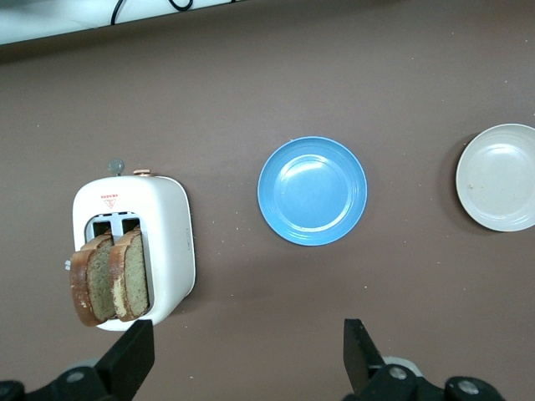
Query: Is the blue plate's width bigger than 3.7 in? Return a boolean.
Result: true
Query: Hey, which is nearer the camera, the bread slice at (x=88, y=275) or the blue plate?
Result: bread slice
